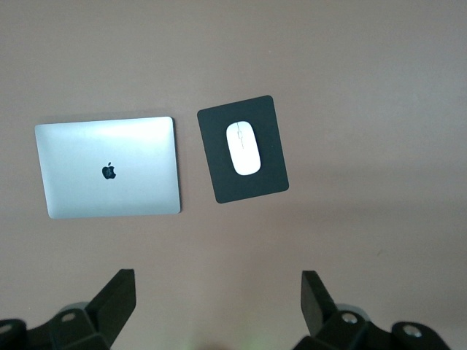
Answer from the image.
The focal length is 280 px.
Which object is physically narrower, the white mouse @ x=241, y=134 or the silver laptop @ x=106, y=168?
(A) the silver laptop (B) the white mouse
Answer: B
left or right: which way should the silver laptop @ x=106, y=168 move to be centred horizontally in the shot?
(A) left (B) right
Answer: B
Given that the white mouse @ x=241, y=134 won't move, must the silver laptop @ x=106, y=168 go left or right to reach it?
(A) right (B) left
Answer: A
